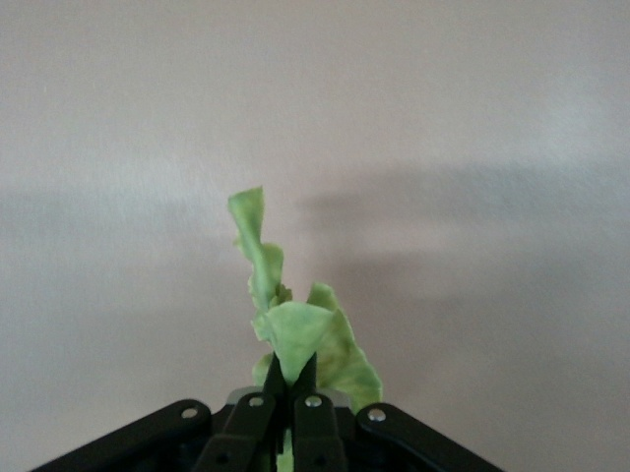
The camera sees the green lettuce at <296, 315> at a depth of 14.3 cm.
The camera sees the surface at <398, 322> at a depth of 23.1 cm.
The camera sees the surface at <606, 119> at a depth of 21.4 cm.
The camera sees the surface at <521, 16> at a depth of 20.8 cm.
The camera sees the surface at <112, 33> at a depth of 21.4 cm.
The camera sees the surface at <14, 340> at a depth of 23.9 cm.
